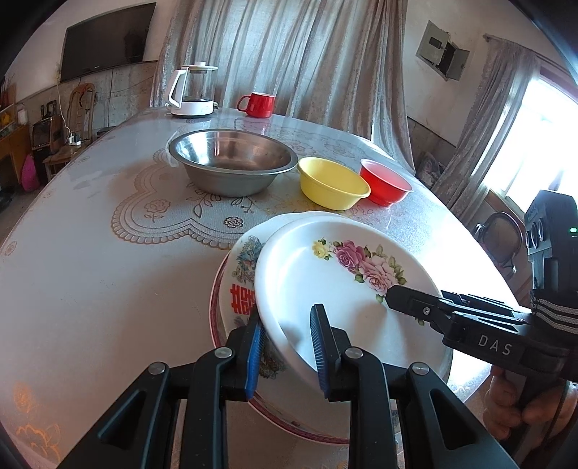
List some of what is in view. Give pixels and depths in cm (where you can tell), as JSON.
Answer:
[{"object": "glass kettle", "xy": [192, 92]}, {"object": "red mug", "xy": [258, 105], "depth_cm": 60.8}, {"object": "yellow bowl", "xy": [332, 184]}, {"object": "red bowl", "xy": [385, 182], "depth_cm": 32.9}, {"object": "steel bowl", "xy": [231, 162], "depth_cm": 31.1}]

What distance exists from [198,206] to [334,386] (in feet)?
0.778

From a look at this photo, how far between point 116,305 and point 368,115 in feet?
6.452

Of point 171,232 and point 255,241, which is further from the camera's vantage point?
point 171,232

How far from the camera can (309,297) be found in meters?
0.146

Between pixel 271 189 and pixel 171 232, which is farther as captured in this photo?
pixel 271 189

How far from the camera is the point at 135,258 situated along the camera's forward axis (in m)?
0.169

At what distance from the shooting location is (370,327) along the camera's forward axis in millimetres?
149

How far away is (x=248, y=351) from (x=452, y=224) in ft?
1.949

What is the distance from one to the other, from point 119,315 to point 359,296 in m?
0.189

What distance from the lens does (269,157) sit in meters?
0.311

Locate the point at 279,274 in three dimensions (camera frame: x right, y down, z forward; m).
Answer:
(-0.005, 0.014, 0.140)

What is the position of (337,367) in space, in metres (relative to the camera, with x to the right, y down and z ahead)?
(0.018, 0.042, 0.072)

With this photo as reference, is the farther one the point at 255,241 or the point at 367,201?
the point at 367,201

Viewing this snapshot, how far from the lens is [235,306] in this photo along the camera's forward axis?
0.126m

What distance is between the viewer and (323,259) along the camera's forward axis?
0.170m

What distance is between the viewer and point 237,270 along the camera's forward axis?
145mm

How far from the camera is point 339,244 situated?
180 millimetres
